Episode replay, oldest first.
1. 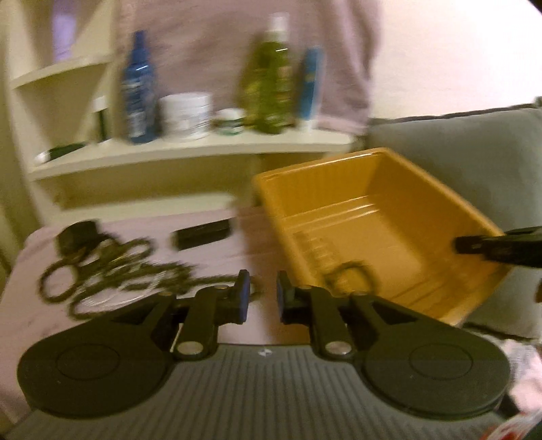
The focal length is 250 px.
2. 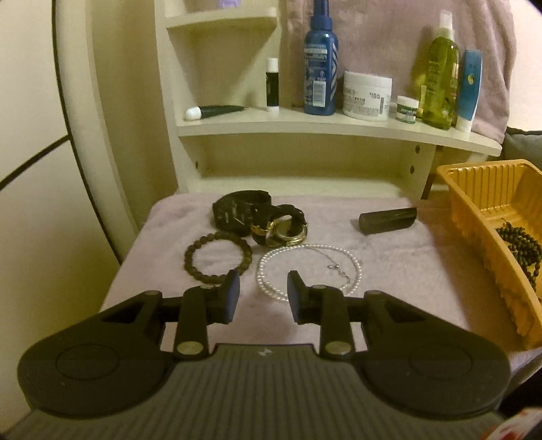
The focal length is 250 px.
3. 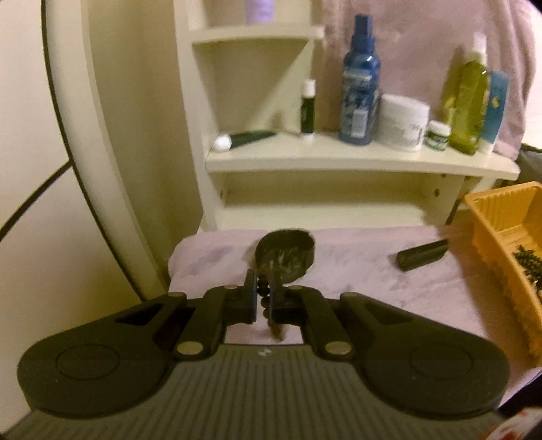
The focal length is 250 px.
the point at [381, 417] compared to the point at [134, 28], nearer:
the point at [381, 417]
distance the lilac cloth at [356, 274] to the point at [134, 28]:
15.6 in
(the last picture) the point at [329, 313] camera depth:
3.1 in
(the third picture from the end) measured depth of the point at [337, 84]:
14.5 in
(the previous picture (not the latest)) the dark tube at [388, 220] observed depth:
9.7 in
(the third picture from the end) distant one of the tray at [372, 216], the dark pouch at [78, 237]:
the tray
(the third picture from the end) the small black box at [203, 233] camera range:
11.4 in
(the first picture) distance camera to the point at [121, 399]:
1.4 in
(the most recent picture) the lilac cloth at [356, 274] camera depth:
9.4 in
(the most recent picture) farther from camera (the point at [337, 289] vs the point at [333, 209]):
the point at [333, 209]
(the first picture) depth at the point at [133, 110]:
10.5 in
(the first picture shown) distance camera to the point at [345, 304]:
3.4 in
